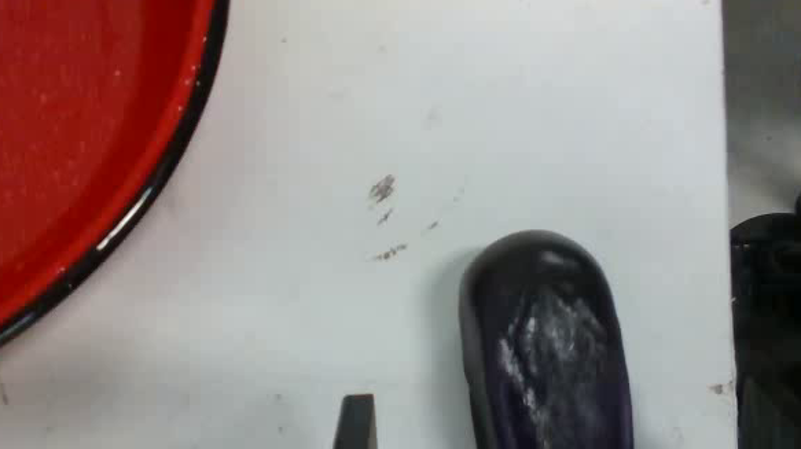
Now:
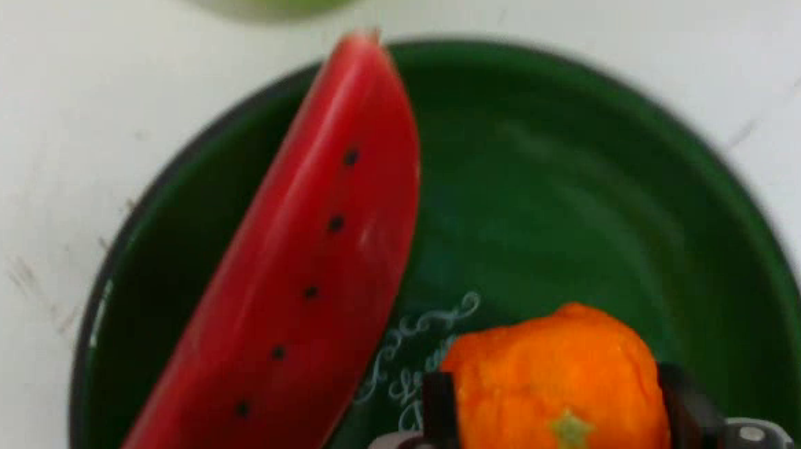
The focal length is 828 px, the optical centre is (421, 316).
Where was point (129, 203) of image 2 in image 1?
out of view
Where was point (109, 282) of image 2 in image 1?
out of view
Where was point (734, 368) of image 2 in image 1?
out of view
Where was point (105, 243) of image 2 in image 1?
out of view
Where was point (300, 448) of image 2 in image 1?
out of view
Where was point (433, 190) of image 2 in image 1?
out of view
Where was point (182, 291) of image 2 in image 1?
out of view
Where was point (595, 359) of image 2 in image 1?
out of view
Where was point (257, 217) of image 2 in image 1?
out of view
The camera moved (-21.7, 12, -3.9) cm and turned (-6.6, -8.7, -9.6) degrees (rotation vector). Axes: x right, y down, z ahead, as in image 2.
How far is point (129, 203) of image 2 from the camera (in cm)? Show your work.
Same point in image 1: out of view, so can't triangulate
Estimated depth: about 28.2 cm
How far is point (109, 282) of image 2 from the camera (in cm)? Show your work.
Same point in image 1: out of view, so can't triangulate
Estimated depth: about 25.2 cm
